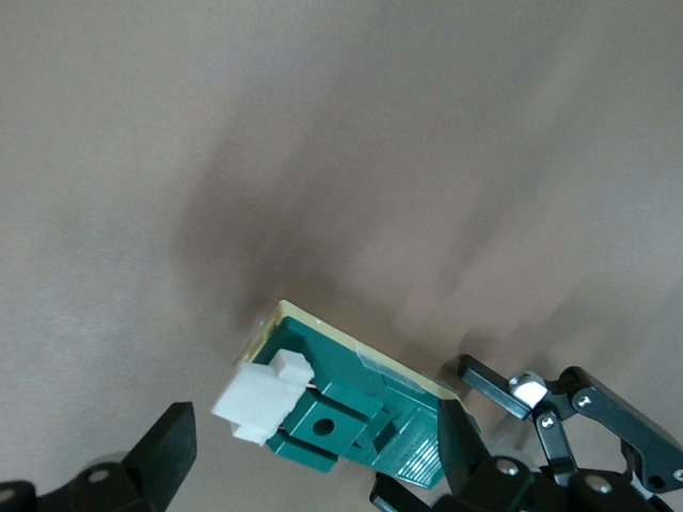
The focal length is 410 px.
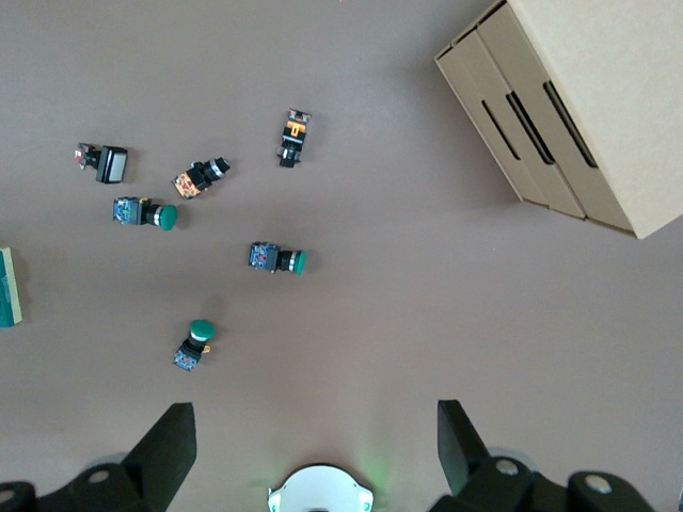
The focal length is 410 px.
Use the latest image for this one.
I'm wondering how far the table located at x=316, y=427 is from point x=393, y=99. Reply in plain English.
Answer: Straight line: 54.8 cm.
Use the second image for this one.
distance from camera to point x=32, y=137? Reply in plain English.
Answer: It's 57.6 cm away.
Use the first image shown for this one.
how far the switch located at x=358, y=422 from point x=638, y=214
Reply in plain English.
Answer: Best guess: 18.7 cm.
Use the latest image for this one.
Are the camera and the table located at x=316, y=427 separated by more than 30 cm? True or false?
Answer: true
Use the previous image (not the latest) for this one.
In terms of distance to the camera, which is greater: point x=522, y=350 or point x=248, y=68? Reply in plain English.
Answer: Point x=522, y=350, by depth.
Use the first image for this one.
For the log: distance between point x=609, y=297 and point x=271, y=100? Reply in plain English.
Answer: I'd say 21.6 cm.
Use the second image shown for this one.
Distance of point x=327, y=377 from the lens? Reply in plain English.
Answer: Roughly 68.8 cm from the viewpoint.
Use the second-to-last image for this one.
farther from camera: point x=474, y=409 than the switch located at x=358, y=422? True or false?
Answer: true
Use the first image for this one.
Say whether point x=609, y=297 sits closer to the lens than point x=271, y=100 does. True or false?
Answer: false
